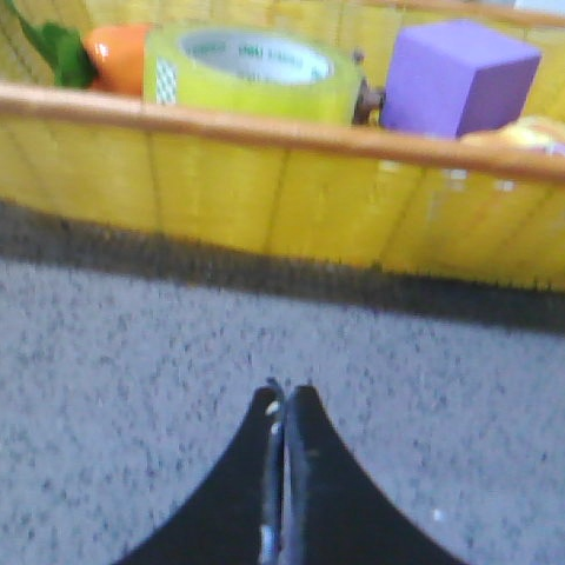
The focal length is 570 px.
Seen from the wrist camera, should the robot steer its gripper left or right to retreat from the purple foam block at (x=460, y=75)?
[A] left [B] right
Answer:
A
In a list sorted by increasing x-coordinate, would an object exactly at the image centre come before or after the purple foam block at (x=460, y=75)?
[A] after [B] before
Answer:
B
